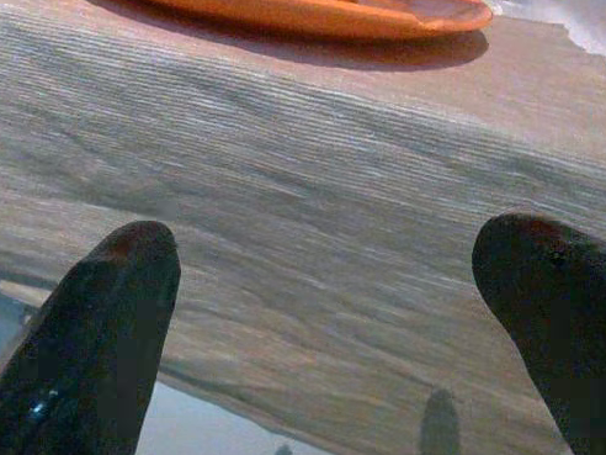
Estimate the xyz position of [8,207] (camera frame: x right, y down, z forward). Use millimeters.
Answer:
(-130, -9, 215)

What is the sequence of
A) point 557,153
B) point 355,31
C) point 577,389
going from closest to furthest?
point 577,389 → point 557,153 → point 355,31

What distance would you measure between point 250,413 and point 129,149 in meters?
0.158

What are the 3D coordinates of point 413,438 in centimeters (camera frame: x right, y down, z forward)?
(4.9, 9.5, 23.0)

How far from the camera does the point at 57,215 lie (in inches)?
8.31

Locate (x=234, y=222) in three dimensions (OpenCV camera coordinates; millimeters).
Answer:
(-26, -2, 185)

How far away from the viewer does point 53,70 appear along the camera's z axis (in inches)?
6.69

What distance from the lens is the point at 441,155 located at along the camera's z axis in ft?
0.482

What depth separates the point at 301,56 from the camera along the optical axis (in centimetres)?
16.6

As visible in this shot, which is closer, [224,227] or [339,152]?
[339,152]

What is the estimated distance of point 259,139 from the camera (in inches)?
6.33

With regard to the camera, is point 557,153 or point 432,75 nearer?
point 557,153

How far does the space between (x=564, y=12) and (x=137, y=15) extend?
1.128 feet

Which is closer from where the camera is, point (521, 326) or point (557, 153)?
point (521, 326)

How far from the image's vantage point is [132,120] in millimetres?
171

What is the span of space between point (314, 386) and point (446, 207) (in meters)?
0.116

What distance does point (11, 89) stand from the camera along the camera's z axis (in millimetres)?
179

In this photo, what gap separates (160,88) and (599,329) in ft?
0.465

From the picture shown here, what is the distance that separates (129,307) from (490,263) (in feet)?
0.220

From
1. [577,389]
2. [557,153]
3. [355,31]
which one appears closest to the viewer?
[577,389]

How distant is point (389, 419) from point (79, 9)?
0.692ft

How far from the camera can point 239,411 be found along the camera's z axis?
27.1 centimetres

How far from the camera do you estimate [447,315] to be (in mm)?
178
